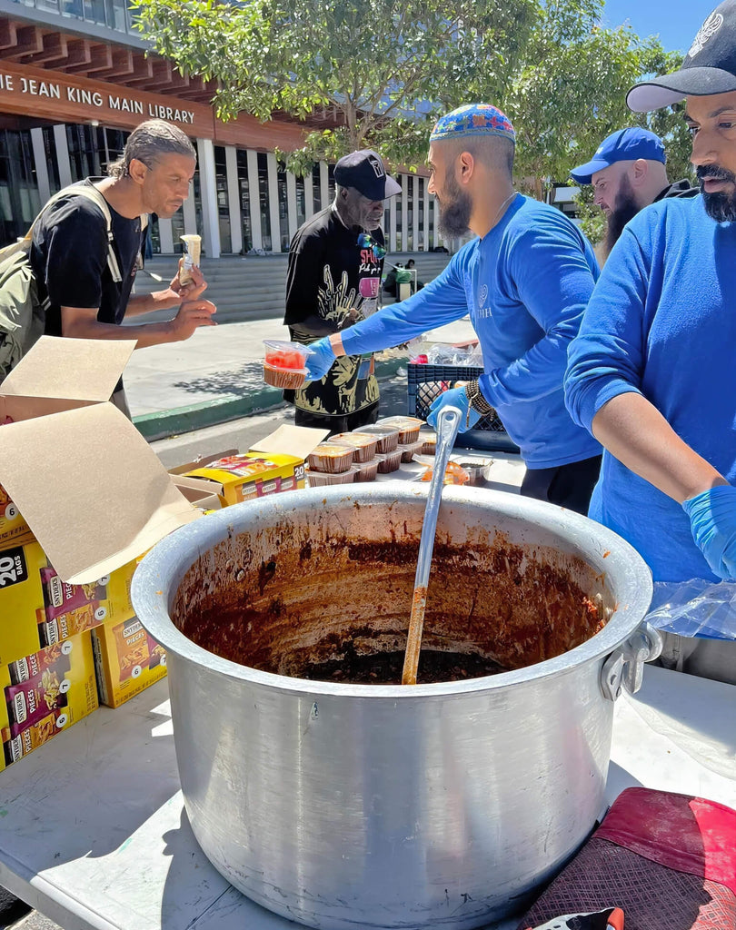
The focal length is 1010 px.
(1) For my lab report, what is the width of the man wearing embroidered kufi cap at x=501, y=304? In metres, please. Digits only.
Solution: 0.53
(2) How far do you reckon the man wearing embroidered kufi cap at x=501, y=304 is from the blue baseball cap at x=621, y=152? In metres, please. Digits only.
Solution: 1.06
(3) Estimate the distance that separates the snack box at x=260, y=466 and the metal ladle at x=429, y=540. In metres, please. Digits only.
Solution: 0.54
